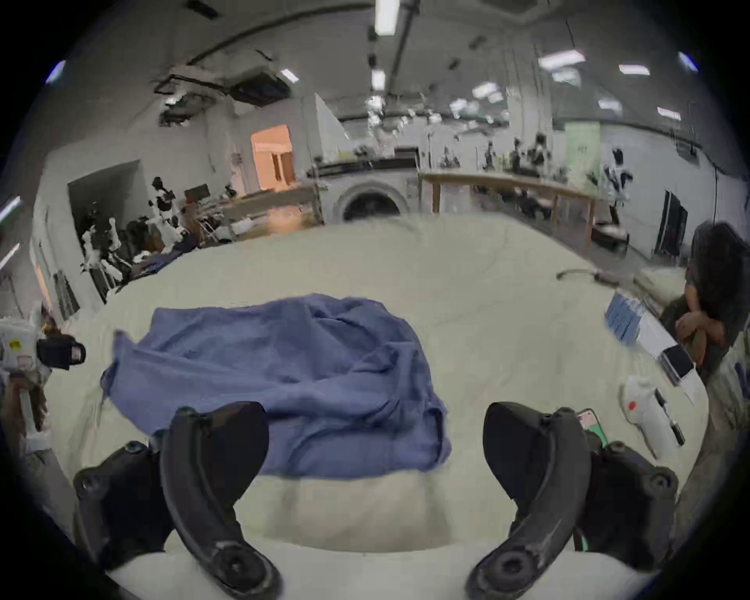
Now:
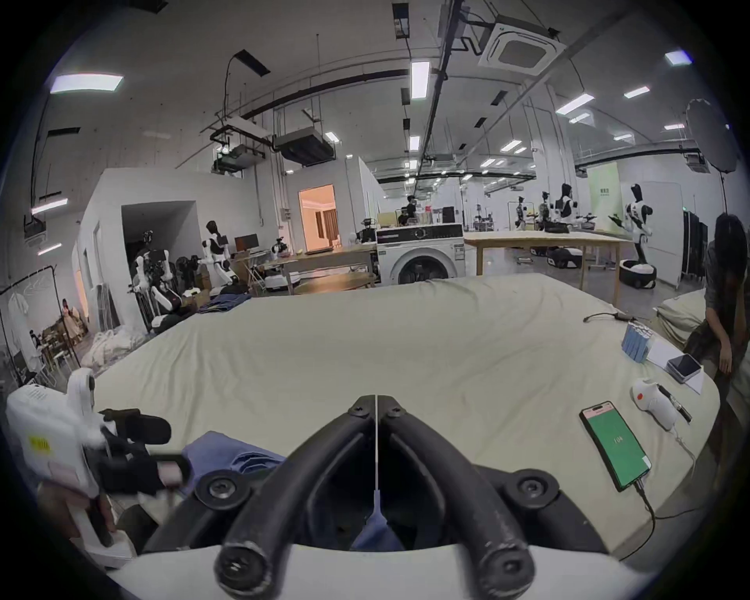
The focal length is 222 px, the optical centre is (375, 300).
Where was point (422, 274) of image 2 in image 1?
[372, 212]
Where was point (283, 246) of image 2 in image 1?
[232, 193]
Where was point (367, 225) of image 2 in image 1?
[318, 163]
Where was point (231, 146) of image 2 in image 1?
[177, 96]
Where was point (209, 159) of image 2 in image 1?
[155, 114]
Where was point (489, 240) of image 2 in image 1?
[448, 176]
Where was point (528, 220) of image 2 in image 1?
[497, 167]
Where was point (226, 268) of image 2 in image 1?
[175, 225]
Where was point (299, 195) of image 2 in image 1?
[251, 138]
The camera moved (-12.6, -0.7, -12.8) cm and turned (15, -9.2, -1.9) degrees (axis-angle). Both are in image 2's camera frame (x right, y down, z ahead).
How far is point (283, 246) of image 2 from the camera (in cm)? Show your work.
Match in image 1: (232, 193)
Lens distortion: too large to triangulate
Estimated depth ≈ 377.2 cm
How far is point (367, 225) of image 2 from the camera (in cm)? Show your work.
Match in image 1: (318, 163)
Lens distortion: too large to triangulate
Estimated depth ≈ 281.9 cm
